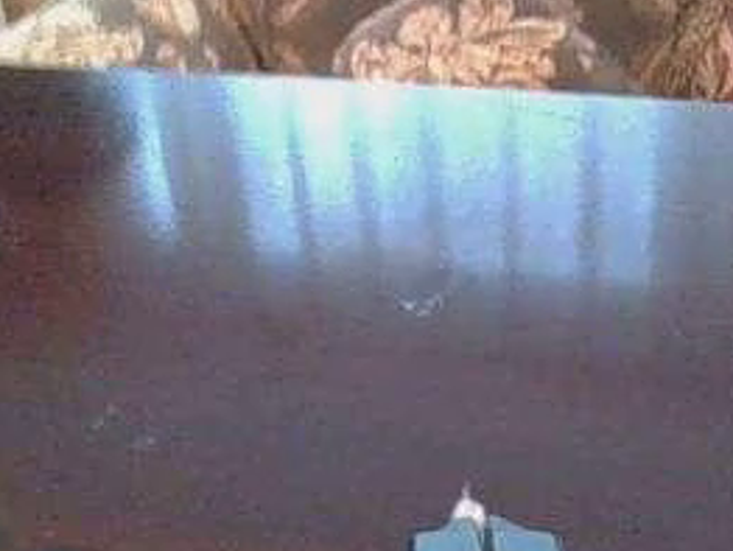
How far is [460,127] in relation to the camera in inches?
22.63

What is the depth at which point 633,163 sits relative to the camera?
52.4 cm

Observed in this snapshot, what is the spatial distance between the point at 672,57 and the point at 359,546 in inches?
52.97

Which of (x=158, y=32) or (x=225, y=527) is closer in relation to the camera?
(x=225, y=527)

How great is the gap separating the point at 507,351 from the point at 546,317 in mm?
28

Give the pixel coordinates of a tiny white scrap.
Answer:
(468, 502)

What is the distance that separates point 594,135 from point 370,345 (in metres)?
0.211

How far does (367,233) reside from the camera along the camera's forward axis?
0.480 metres

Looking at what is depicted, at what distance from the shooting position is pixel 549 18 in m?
1.466

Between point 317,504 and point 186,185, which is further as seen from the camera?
point 186,185

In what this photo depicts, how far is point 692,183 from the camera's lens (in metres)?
0.502

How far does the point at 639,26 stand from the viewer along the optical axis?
1.526m

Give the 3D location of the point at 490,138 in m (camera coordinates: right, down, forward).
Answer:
(0.064, -0.070, 0.559)

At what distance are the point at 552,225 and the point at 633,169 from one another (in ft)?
0.225

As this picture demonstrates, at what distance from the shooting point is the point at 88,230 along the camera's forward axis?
503 millimetres

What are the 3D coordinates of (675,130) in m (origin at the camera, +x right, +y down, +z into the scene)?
(0.157, -0.074, 0.550)

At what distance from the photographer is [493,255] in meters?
0.455

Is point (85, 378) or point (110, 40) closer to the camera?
point (85, 378)
